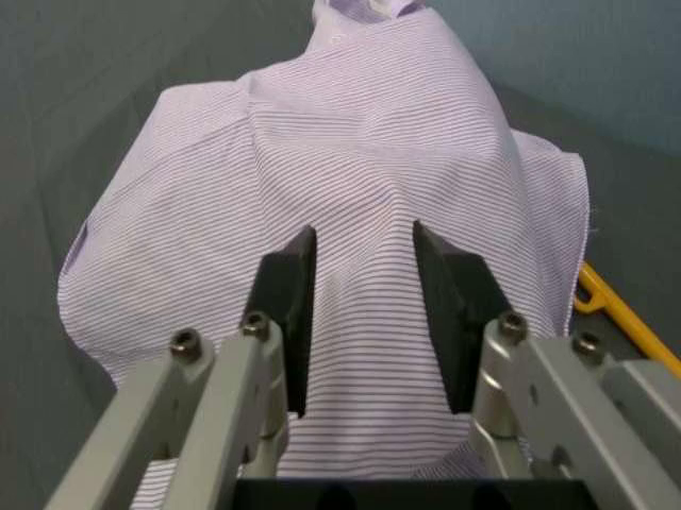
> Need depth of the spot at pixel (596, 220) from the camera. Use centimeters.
29.7 cm
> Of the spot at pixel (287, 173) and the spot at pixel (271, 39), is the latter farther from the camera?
yes
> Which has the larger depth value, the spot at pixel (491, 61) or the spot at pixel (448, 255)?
the spot at pixel (491, 61)
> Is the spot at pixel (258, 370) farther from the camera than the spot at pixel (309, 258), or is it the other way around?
the spot at pixel (309, 258)
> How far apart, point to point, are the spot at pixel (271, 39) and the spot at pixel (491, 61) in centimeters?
28.4 cm
